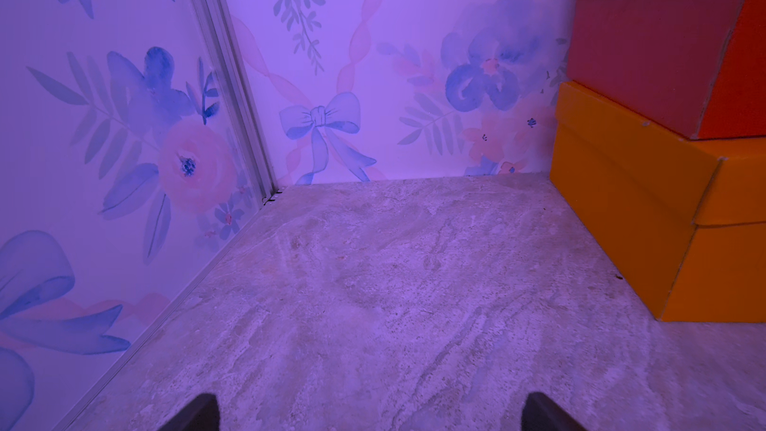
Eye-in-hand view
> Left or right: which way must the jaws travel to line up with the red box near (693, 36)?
Hmm, right.
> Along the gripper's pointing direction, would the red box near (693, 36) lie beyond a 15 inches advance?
no
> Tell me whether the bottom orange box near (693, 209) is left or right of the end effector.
Right, as far as I can tell.
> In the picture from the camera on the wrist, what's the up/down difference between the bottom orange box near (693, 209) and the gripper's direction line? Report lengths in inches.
Nudge it 0.4 inches up.
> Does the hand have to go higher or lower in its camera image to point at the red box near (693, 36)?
It has to go up to point at the red box near (693, 36).
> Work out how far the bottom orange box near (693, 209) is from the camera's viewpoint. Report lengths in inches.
Depth: 7.5 inches.
